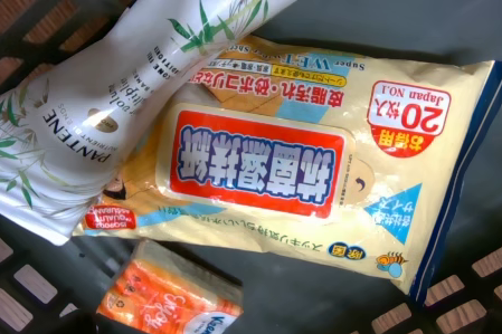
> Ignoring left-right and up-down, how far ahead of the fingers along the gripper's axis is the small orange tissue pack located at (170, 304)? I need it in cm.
9.5 cm
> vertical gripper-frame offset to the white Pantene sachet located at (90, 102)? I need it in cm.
up 4.6 cm
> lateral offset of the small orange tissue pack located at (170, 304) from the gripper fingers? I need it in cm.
left 6.5 cm
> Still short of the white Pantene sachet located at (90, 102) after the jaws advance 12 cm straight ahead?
no
